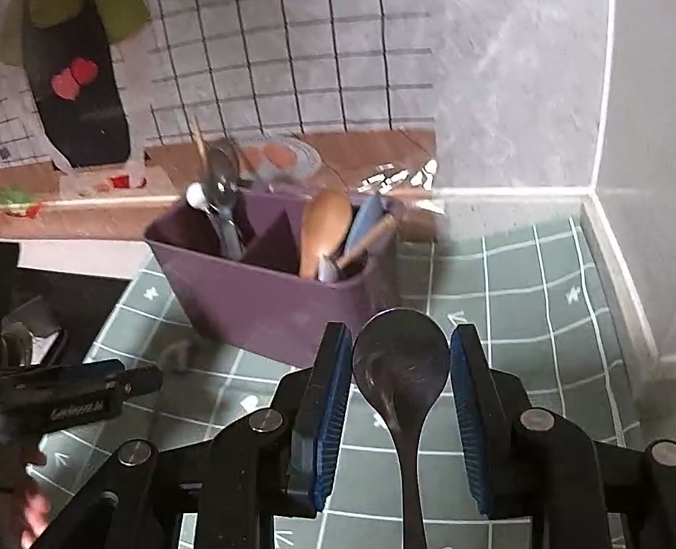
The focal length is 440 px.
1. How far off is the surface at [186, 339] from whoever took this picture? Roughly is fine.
The scene depth at the surface at [186, 339] is 38 centimeters.
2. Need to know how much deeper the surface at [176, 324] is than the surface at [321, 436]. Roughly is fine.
Relative to the camera, the surface at [176, 324] is deeper than the surface at [321, 436] by 32 centimeters.
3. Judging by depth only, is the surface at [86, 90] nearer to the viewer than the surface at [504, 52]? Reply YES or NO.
NO
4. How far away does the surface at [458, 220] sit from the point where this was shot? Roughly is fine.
The picture puts the surface at [458, 220] at a depth of 40 centimeters.
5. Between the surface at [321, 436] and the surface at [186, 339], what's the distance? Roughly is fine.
Measured point to point, the surface at [321, 436] and the surface at [186, 339] are 33 centimeters apart.
